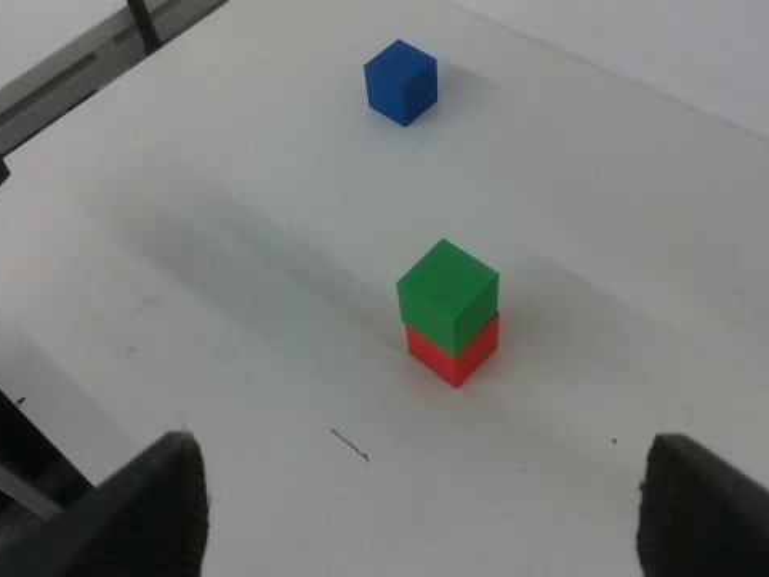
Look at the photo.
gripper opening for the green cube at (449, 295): 6.6 centimetres
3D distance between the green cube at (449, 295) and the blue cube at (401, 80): 28.4 centimetres
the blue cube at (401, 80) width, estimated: 7.4 centimetres
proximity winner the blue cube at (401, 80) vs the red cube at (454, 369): the red cube
